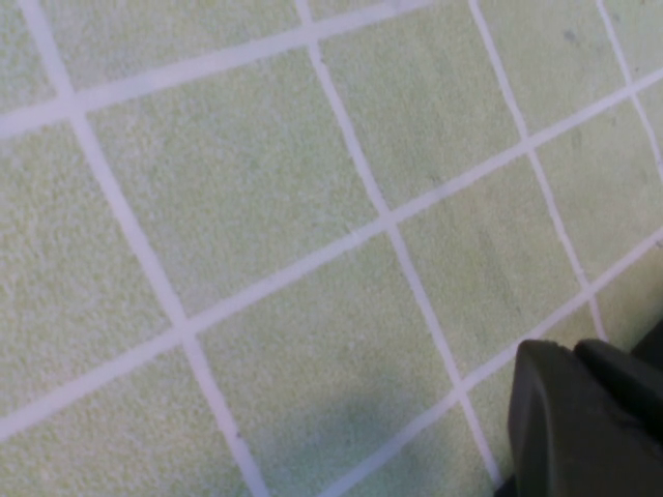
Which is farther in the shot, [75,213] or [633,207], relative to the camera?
[633,207]

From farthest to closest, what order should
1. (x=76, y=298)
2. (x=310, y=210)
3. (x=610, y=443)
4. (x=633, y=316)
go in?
(x=633, y=316) > (x=310, y=210) > (x=76, y=298) > (x=610, y=443)

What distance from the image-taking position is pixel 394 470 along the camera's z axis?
0.12 metres

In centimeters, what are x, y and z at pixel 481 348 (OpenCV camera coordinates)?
(3.3, 2.0, 13.4)

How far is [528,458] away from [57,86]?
95mm

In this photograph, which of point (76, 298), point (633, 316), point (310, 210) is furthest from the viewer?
point (633, 316)

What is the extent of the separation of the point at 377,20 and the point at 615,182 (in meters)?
0.08

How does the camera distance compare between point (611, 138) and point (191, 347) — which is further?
point (611, 138)

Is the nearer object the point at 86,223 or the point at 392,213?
the point at 86,223

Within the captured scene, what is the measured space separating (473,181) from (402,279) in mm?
29

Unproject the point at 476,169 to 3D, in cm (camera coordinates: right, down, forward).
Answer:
(3.3, -1.9, 13.8)

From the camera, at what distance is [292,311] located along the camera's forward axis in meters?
0.11

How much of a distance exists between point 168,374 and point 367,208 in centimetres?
4.9

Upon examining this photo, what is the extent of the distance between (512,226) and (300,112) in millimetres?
57

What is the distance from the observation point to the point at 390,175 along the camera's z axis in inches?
4.96

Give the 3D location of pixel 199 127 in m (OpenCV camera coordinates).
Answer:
(-0.022, -0.022, 0.107)

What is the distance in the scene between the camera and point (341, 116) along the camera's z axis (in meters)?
0.12

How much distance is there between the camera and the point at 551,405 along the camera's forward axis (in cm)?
7.9

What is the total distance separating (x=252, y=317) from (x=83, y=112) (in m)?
0.04

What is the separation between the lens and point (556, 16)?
0.16 meters

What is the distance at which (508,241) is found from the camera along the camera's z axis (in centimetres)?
14.1

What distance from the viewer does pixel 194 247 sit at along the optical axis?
4.13 inches

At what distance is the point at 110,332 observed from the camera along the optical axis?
0.318 feet
